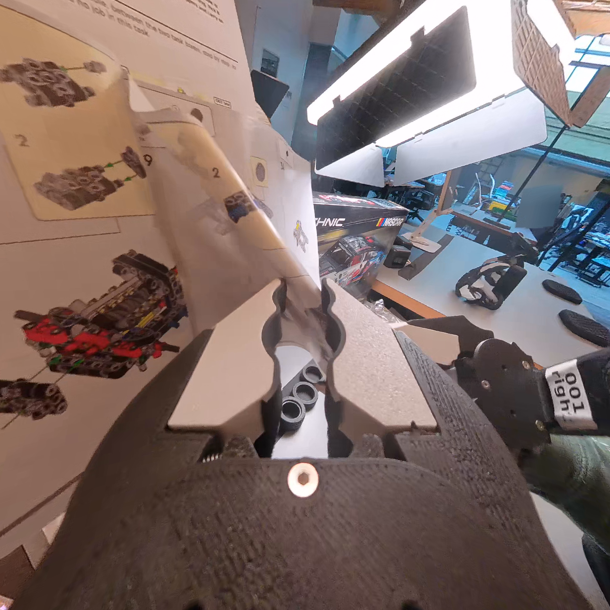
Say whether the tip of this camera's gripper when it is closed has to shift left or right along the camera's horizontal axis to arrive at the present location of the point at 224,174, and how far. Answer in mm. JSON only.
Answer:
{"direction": "left", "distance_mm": 38}

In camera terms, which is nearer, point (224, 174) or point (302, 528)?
point (302, 528)

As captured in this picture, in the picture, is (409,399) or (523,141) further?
(523,141)

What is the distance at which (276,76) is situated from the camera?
4.626m

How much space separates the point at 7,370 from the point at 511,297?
1144mm

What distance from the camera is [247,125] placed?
0.666 feet

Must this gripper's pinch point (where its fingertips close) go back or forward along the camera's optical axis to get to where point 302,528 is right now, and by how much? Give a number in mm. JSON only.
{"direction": "back", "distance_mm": 109}

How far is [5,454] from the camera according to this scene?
0.372ft

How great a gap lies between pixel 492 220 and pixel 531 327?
2397 millimetres

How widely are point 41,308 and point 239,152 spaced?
160 millimetres

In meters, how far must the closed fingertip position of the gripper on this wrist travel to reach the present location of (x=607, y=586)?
0.506

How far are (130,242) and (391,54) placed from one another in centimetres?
33.7

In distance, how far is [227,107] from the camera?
7.89 inches

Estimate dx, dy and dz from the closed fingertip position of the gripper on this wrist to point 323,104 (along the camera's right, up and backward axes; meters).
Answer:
(0.027, 0.279, -0.222)

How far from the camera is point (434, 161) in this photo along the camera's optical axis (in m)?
0.453

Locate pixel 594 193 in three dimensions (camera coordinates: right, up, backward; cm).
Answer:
(493.2, 190.7, -435.9)

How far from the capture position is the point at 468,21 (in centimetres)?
22.0

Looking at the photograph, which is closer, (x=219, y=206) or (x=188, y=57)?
(x=219, y=206)

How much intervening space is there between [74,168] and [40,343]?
0.082 meters

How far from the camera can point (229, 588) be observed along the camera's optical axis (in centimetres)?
3.8

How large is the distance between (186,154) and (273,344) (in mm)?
99

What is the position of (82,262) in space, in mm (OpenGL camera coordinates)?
(-109, 21, -125)

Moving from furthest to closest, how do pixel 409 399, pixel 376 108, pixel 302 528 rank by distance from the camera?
pixel 376 108
pixel 409 399
pixel 302 528

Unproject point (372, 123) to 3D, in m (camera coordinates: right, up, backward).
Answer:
(0.083, 0.223, -0.315)

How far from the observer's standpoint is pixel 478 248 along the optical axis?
1.377 metres

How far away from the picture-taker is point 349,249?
1.663 ft

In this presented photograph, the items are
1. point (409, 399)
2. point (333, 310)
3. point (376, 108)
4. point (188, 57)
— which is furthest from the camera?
point (376, 108)
